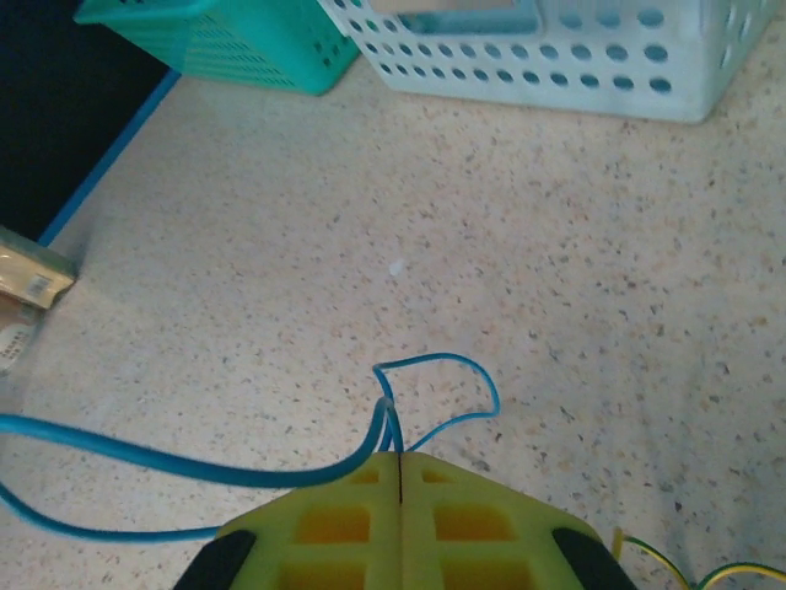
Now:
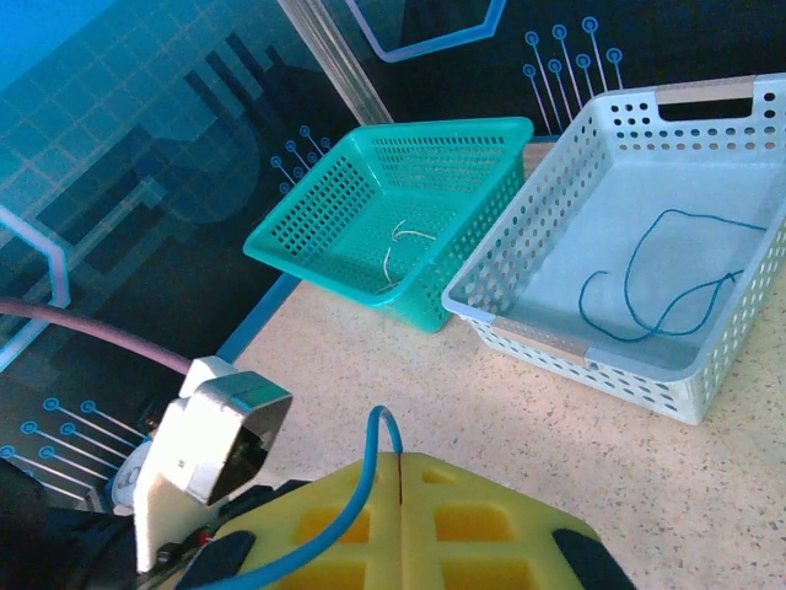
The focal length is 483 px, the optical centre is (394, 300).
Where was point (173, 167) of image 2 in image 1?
out of view
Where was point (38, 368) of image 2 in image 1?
out of view
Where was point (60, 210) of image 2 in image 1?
out of view
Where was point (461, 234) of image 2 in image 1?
out of view
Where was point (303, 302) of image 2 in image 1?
[177, 102]
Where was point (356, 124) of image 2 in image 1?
out of view
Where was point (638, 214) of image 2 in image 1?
out of view
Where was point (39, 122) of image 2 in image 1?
out of view
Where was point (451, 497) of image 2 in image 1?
on the gripper
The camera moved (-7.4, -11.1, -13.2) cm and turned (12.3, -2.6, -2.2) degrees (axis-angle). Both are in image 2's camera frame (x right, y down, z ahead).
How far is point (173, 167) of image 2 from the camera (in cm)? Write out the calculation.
Match in image 1: out of view, so can't triangulate
Depth: about 66.4 cm
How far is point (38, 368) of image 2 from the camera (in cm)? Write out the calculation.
Match in image 1: out of view, so can't triangulate
Depth: about 60.8 cm
